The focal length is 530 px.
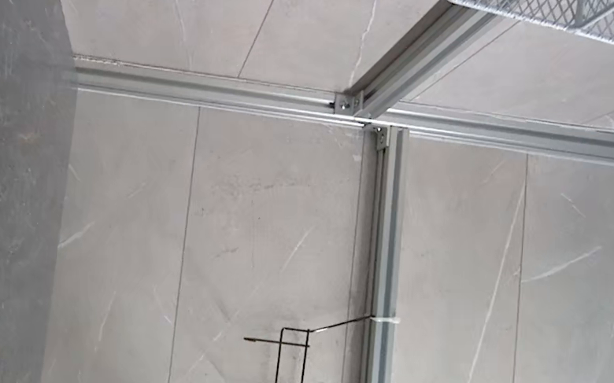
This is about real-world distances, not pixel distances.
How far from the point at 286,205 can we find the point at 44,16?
0.46m

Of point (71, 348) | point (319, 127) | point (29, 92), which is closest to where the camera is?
point (29, 92)

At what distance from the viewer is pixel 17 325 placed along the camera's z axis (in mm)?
447

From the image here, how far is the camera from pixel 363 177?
2.859ft

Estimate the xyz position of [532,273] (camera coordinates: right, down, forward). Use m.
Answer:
(0.321, 0.124, 0.927)

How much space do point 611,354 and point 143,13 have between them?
2.714 feet

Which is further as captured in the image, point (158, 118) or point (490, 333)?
point (490, 333)

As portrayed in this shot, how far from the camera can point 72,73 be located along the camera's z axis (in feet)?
2.08

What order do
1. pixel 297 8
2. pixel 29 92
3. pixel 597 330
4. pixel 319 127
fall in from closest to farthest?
pixel 29 92
pixel 297 8
pixel 319 127
pixel 597 330

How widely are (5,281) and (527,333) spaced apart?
774 millimetres

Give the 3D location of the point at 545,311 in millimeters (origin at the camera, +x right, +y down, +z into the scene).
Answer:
(339, 177, 922)

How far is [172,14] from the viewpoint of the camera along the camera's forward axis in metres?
0.63

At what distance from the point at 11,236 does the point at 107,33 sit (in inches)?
13.73

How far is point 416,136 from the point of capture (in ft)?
2.96

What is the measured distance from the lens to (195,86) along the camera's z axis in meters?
0.79

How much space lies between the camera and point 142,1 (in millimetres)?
606

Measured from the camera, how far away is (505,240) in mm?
923

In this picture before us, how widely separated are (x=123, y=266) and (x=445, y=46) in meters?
0.47

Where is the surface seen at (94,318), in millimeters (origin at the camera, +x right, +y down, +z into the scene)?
(-302, 169, 706)

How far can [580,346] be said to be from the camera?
0.93 m

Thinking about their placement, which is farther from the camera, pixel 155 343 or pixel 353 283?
pixel 353 283

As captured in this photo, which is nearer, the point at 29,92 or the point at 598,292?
the point at 29,92

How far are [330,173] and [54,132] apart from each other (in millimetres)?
431
